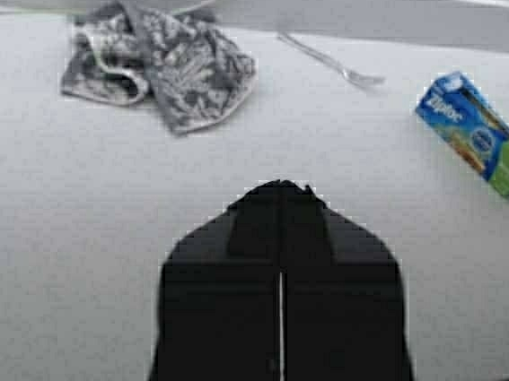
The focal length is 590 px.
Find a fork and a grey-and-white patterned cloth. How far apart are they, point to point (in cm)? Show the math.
Fork: pixel (364, 81), depth: about 86.1 cm
Grey-and-white patterned cloth: pixel (136, 53), depth: about 69.4 cm
Difference across the image: about 28.7 cm
Depth difference = 86.1 - 69.4 = 16.7 cm
Straight-line distance = sqrt(difference across the image^2 + depth difference^2) = sqrt(28.7^2 + 16.7^2) = 33.2 cm
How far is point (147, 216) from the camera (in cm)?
59.8
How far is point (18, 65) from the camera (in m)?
0.67
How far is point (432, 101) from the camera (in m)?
0.83
